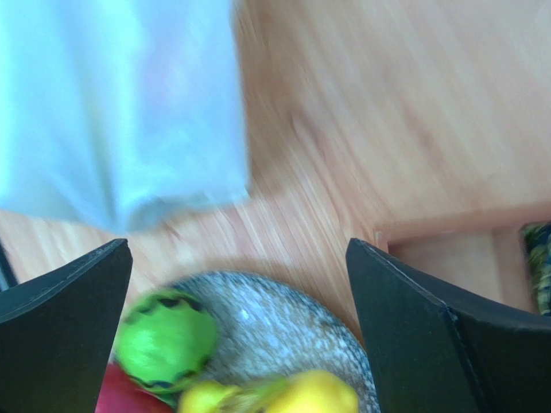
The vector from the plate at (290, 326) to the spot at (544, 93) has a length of 11.0 inches.
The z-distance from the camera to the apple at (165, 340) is 11.1 inches.
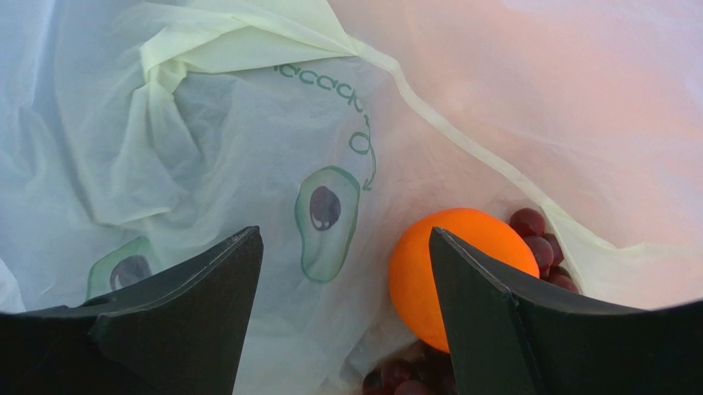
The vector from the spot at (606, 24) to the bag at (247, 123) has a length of 9.4 inches.
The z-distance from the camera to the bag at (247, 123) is 7.2 inches.
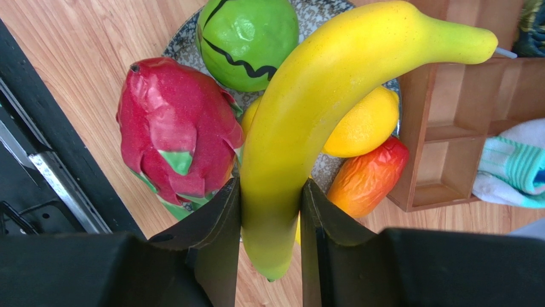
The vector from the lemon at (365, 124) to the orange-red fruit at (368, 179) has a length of 2.6 inches.
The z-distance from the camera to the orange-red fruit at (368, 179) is 11.2 inches.
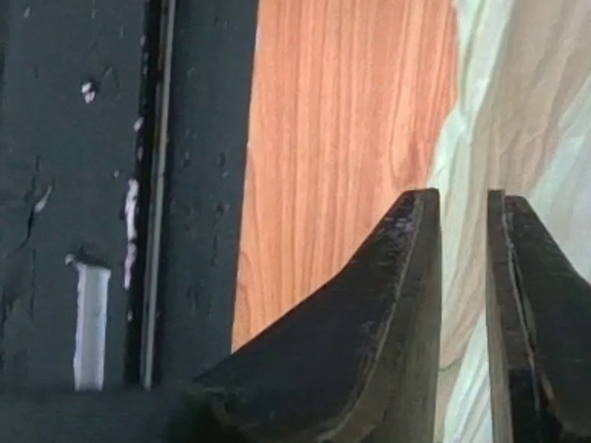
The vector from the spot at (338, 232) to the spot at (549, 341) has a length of 10.2 inches.
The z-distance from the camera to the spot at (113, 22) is 13.7 inches.
